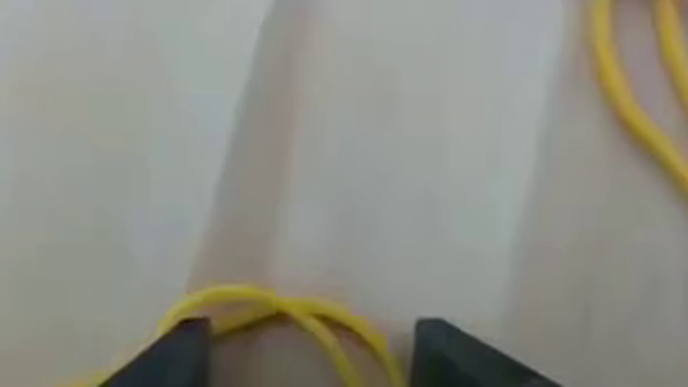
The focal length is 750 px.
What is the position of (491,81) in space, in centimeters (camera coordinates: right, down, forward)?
(2.2, -1.7, 12.1)

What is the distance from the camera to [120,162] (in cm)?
11.0

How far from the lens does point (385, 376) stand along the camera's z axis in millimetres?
110

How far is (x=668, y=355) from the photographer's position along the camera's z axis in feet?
0.384

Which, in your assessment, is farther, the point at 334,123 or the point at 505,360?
the point at 334,123

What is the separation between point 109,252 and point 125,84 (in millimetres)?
26

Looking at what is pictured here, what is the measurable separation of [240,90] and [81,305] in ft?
0.132

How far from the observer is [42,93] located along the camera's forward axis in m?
0.110

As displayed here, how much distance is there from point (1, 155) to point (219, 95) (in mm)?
34

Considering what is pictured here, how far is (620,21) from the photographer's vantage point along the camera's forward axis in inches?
5.00

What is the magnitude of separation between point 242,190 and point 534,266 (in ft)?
0.149

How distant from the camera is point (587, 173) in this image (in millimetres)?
121

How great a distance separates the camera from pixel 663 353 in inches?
4.61

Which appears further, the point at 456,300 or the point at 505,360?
the point at 456,300

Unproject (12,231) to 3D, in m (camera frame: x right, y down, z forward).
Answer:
(-0.049, 0.006, 0.105)

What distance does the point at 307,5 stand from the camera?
0.390ft

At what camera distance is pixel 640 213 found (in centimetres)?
12.1

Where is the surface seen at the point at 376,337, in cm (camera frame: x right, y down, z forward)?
(0.4, 2.1, 11.0)

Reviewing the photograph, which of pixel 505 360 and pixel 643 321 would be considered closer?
pixel 505 360

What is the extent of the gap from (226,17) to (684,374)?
0.088 meters
